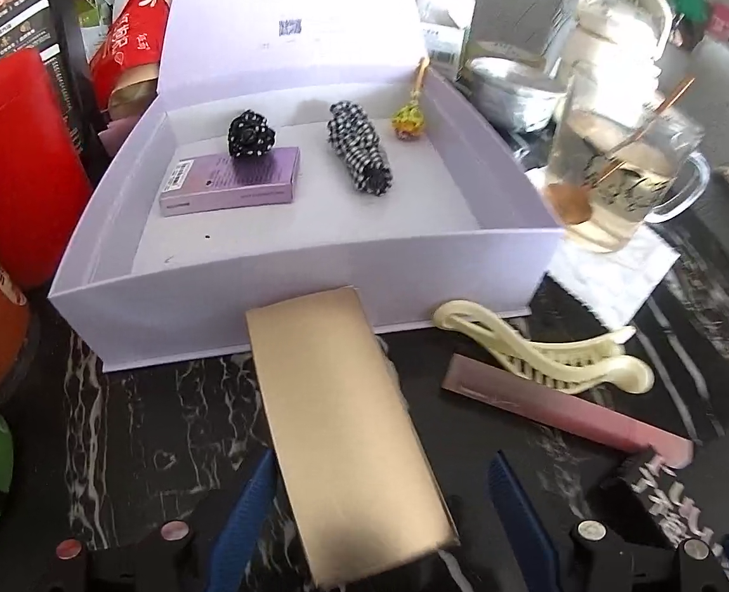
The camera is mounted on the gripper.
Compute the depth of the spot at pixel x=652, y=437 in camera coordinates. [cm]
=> ~13 centimetres
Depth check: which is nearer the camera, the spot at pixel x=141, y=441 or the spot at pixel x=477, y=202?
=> The spot at pixel x=141, y=441
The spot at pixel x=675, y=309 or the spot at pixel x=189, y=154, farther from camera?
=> The spot at pixel x=189, y=154
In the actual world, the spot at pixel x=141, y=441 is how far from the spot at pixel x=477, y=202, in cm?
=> ~23 centimetres
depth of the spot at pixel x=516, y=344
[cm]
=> ~16 centimetres
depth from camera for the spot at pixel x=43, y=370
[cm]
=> ~16 centimetres
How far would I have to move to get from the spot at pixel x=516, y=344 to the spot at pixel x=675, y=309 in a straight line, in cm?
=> ~15 centimetres
